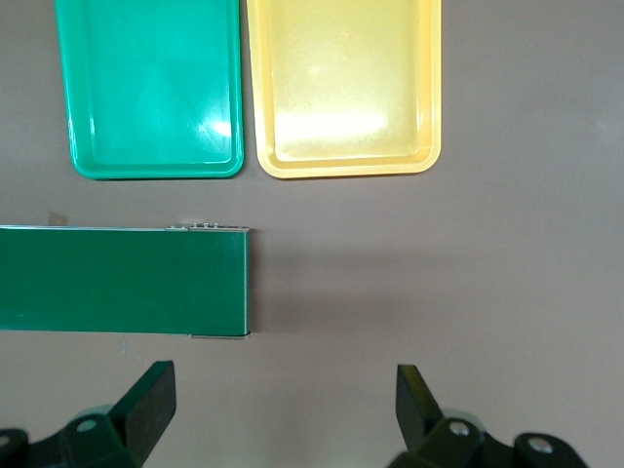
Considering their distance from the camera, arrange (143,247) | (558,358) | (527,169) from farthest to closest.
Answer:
1. (558,358)
2. (527,169)
3. (143,247)

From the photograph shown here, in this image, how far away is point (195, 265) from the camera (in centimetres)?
52.5

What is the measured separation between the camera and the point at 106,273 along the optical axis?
0.524 m

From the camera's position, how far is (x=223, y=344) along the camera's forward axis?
609 millimetres

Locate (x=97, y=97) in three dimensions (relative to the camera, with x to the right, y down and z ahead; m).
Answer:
(-0.324, -0.205, 0.557)

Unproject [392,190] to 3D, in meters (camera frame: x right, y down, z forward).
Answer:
(0.118, -0.068, 0.574)

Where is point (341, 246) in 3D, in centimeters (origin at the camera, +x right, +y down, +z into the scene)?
(4.2, 1.6, 58.6)

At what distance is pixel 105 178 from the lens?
571 mm

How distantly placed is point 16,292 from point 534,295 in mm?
775

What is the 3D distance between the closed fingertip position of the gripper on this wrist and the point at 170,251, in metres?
0.406

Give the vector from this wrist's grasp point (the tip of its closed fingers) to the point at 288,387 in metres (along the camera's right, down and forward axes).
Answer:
(-0.033, 0.191, 0.456)

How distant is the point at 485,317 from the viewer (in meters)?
0.602

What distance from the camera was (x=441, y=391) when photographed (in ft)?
2.035

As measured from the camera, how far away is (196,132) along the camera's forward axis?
0.563m

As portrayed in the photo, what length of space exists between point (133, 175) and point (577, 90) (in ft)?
2.194

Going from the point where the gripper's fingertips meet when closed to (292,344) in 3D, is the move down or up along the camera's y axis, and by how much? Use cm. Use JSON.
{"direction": "down", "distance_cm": 11.6}

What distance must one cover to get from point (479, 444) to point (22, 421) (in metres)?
0.795

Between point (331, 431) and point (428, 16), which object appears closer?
point (428, 16)

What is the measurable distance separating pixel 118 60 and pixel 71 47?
62 mm

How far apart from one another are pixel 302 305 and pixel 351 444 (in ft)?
0.846

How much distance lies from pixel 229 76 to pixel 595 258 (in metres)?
0.628

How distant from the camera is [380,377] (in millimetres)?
617

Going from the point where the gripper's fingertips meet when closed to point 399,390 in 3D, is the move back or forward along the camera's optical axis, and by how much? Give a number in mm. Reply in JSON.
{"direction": "back", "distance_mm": 21}

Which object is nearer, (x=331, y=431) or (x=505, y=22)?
(x=505, y=22)

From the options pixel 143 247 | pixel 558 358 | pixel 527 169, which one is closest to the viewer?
pixel 143 247

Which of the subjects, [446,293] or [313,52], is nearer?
[313,52]

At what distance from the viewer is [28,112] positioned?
0.558 m
